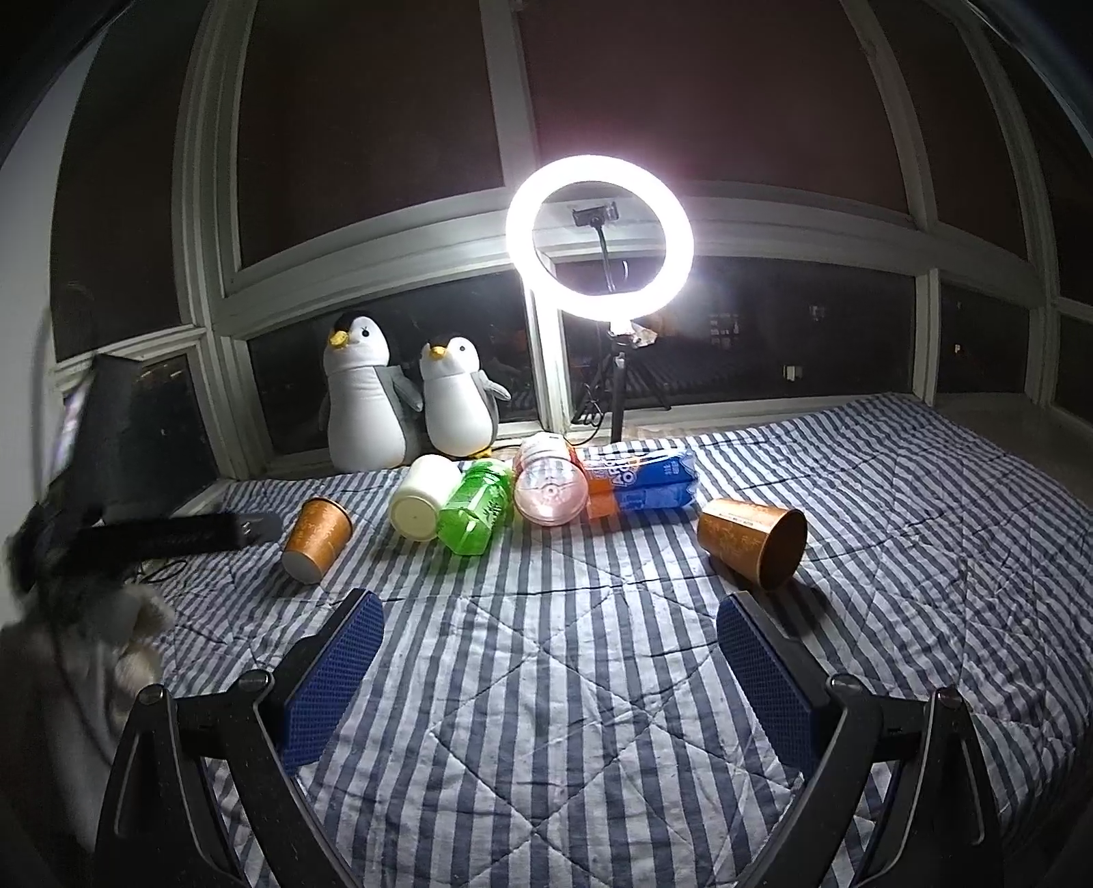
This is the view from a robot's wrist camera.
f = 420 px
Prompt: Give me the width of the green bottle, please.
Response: 6.3 cm

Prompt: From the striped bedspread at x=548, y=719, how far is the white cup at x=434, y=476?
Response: 32.9 cm

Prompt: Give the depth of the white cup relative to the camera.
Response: 50.0 cm

